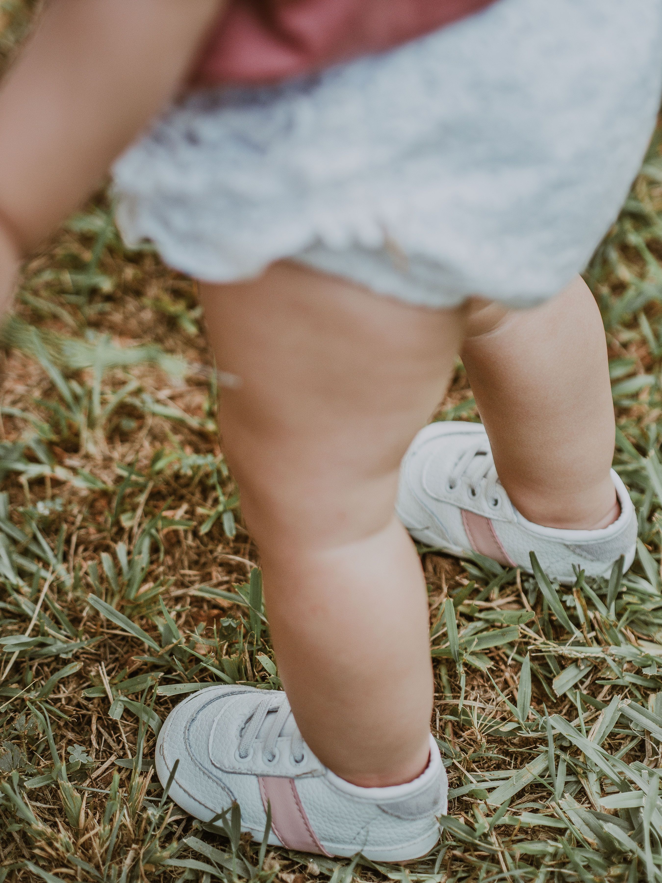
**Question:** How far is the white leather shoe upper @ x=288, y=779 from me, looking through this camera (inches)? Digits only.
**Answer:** 17.8

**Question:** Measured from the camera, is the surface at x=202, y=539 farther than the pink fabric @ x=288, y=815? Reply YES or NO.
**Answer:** YES

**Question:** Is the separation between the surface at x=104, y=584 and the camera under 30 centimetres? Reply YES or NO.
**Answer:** NO

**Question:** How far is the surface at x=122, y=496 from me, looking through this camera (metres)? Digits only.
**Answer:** 0.590

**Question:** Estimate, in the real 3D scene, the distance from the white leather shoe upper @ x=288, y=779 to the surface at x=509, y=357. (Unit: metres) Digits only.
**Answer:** 0.184

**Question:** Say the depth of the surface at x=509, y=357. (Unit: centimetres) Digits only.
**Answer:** 46.5

